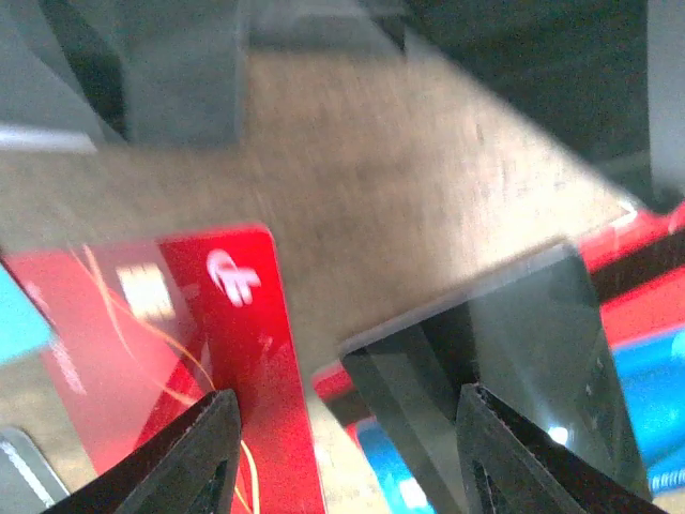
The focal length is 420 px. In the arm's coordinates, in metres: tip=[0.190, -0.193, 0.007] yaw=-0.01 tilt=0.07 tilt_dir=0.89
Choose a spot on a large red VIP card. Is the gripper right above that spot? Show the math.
Large red VIP card: pixel (165, 321)
Going straight down, the gripper lands at: (349, 406)
Offset right in the image ≈ -0.038 m
Offset up in the image ≈ 0.024 m
Image right, in the arm's axes = (cos(yaw), sin(yaw)) = (cos(-0.01), sin(-0.01)) = (1.000, -0.010)
Image up, in the arm's axes = (-sin(yaw), cos(yaw)) = (0.010, 1.000)
Move = offset right · image right + offset up · image up = -0.038 · (1.000, -0.010) + 0.024 · (0.010, 1.000) = (-0.038, 0.024) m
Goal = tip + move = (0.190, -0.193) + (-0.038, 0.024) = (0.152, -0.169) m
Distance to move = √((-0.038)² + 0.024²) = 0.045 m
Lined up (within 0.02 m)? 0.045 ≥ 0.02, so no
